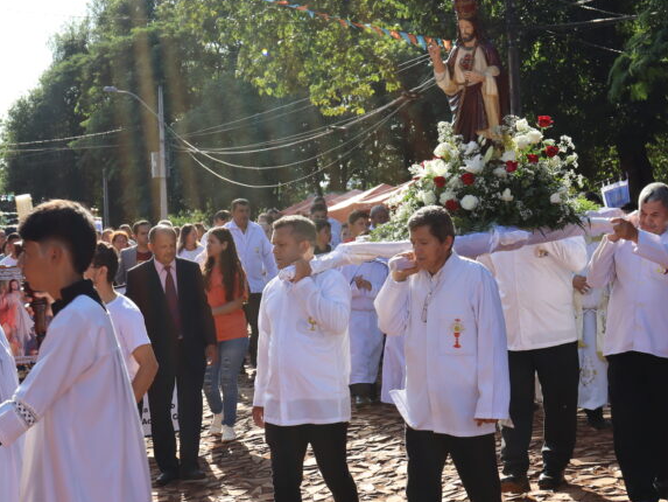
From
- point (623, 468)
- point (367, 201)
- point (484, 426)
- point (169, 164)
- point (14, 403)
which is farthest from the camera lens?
point (169, 164)

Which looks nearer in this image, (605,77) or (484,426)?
(484,426)

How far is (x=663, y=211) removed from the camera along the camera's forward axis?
7.54 meters

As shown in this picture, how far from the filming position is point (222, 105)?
172ft

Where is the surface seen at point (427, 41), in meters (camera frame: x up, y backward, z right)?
(1.98, -11.27, 0.88)

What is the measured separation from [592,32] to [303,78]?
734 centimetres

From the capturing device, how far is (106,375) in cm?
408

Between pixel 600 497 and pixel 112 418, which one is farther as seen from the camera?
pixel 600 497

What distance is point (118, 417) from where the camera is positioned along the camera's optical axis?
411 centimetres

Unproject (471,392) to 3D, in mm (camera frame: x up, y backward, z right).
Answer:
(-703, -5925, 682)

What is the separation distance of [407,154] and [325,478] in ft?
106

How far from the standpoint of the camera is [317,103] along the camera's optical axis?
30.3 m

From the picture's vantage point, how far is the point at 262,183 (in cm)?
5184

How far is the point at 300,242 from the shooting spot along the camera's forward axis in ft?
22.4

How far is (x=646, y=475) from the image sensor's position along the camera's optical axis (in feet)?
23.0

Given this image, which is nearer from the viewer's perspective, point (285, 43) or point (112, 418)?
point (112, 418)

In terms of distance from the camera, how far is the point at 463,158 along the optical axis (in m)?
7.99

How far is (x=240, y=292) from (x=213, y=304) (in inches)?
10.7

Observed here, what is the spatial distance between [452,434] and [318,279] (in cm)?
132

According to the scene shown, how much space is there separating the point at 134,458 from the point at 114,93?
2272 inches

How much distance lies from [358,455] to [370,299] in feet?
9.34

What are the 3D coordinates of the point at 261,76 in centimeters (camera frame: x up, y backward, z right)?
(488, -3323, -202)

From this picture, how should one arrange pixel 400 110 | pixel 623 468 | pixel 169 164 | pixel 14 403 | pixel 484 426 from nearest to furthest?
pixel 14 403, pixel 484 426, pixel 623 468, pixel 400 110, pixel 169 164
